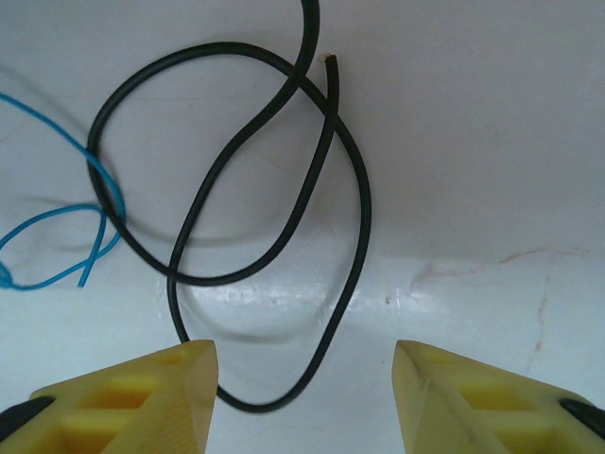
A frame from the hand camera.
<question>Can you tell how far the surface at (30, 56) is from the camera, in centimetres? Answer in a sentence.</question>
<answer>In camera coordinates, the surface at (30, 56) has a depth of 11.4 cm.</answer>
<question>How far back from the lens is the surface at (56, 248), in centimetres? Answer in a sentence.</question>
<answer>The surface at (56, 248) lies at roughly 13.6 cm from the camera.</answer>
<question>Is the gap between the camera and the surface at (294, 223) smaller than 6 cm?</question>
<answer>no</answer>
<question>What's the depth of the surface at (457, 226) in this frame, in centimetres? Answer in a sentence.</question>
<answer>The depth of the surface at (457, 226) is 11.3 cm.</answer>
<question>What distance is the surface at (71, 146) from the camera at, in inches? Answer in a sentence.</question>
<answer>The surface at (71, 146) is at a depth of 4.8 in.</answer>
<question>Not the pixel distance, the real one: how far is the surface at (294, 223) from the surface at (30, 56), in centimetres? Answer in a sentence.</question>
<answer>In the real scene, the surface at (294, 223) and the surface at (30, 56) are separated by 9.6 cm, point to point.</answer>
